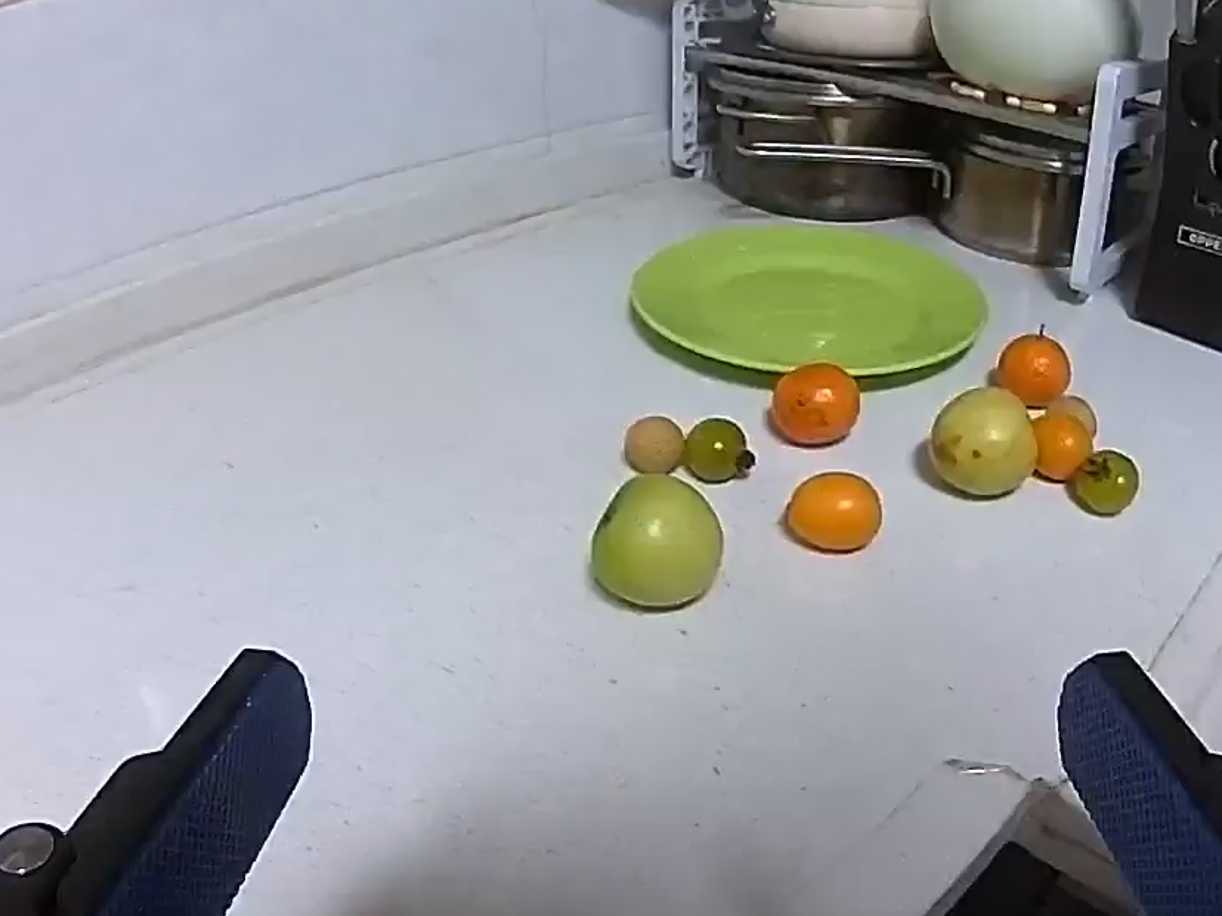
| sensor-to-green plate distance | 23 inches |
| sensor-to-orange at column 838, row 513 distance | 14 inches |
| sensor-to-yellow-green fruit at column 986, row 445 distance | 15 inches |
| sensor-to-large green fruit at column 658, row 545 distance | 13 inches |
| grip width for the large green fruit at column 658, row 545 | 2 inches |
